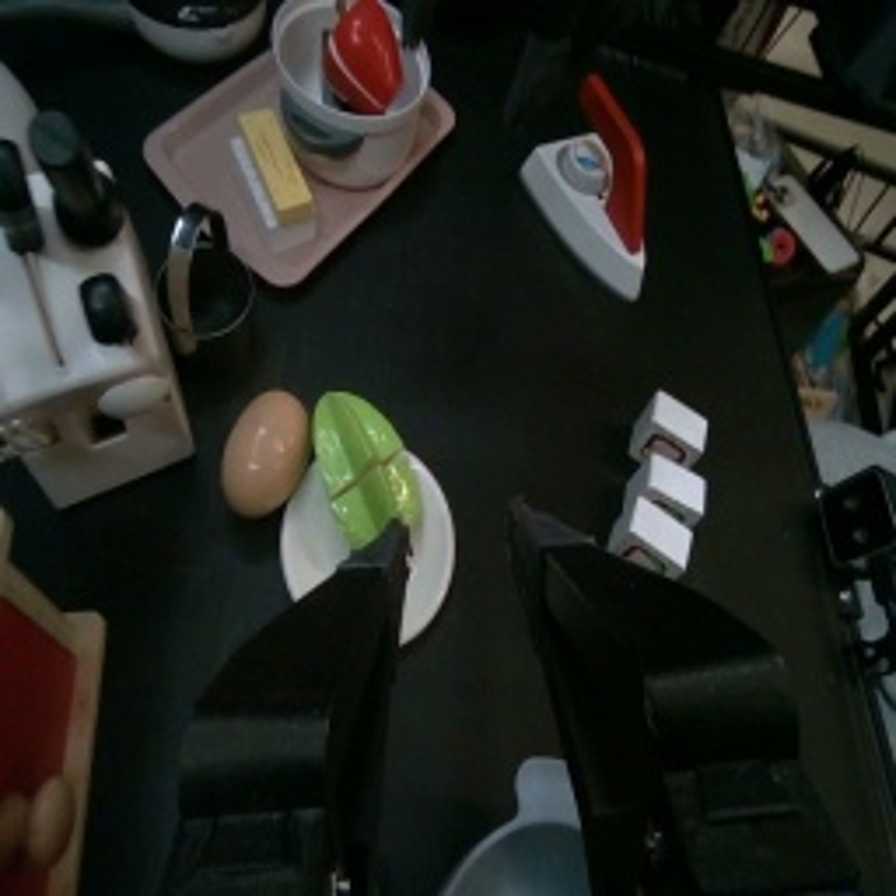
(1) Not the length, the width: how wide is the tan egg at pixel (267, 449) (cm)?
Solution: 4.5cm
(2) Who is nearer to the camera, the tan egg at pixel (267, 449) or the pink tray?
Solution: The tan egg
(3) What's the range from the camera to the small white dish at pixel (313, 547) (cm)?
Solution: 31.2cm
